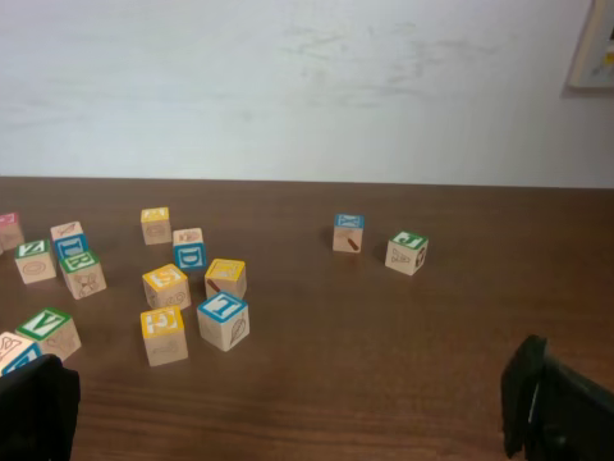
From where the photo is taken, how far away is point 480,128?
591 millimetres

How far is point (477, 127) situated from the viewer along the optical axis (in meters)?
0.590

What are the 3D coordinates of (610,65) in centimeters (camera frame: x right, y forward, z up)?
(36.5, 53.3, 19.9)

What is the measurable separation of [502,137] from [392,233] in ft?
0.773

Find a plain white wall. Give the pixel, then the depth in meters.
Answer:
[246,88], 0.561 meters

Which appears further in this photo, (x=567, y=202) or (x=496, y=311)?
(x=567, y=202)

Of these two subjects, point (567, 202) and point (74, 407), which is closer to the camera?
point (74, 407)

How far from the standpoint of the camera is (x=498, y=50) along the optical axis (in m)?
0.539

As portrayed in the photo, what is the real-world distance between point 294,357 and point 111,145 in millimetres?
455

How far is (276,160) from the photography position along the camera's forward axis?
61.5 cm

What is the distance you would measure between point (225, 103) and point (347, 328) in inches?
14.45

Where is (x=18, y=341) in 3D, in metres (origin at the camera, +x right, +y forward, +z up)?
(-0.211, 0.283, -0.081)

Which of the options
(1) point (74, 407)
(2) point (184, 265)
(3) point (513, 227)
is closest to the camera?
(1) point (74, 407)

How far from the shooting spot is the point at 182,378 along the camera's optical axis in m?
0.303

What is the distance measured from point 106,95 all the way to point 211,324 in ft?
1.363

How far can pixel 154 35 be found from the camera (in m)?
0.524

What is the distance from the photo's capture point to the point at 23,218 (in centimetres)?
50.6

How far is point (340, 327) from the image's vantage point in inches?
14.19
